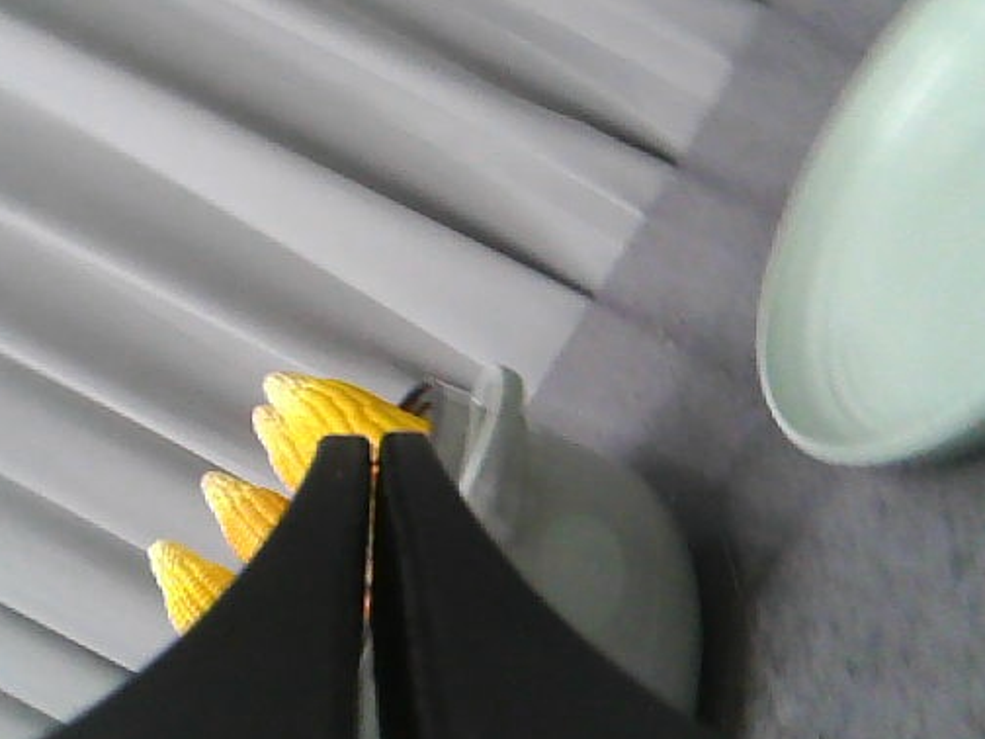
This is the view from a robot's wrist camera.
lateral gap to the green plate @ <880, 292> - right 19 cm
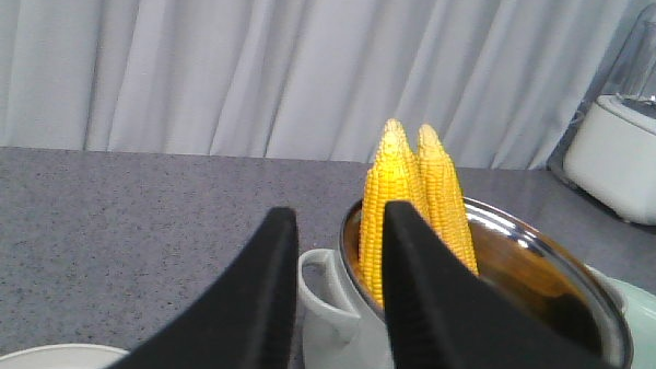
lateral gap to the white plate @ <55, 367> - left 20 cm
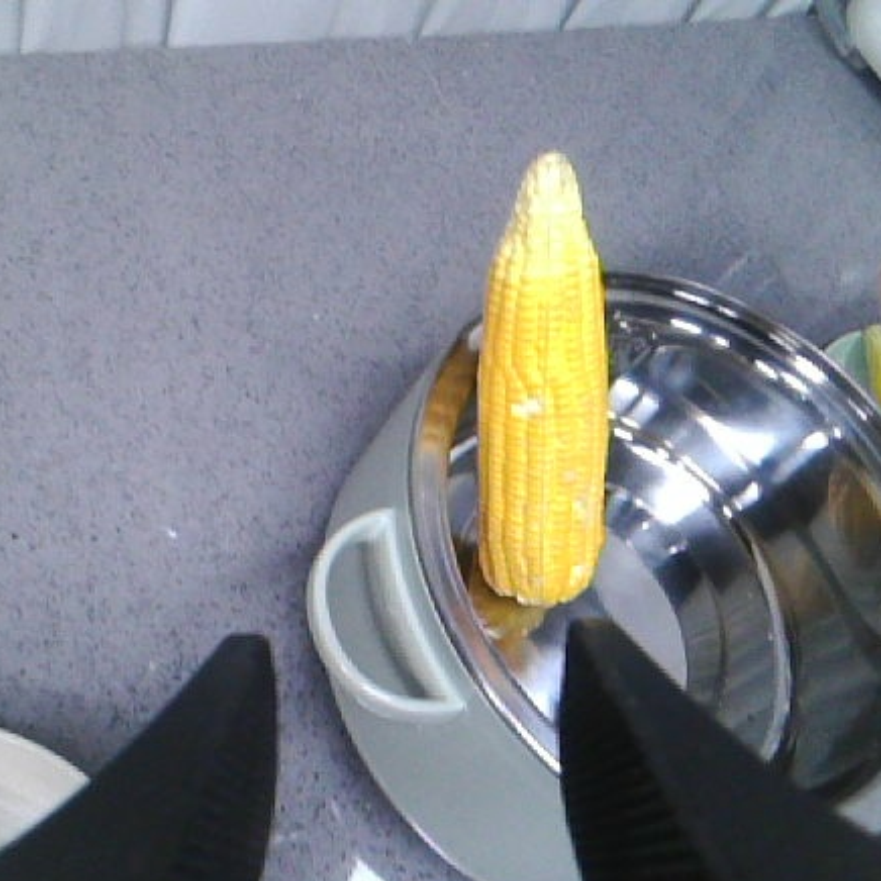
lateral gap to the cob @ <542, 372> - right 5 cm
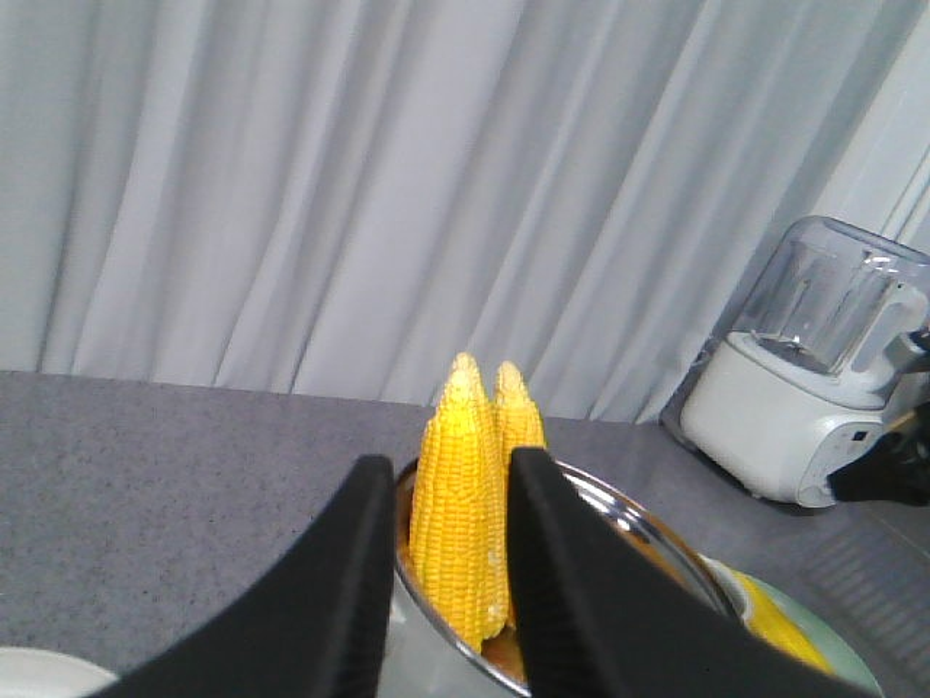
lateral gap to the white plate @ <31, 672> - left 22 cm
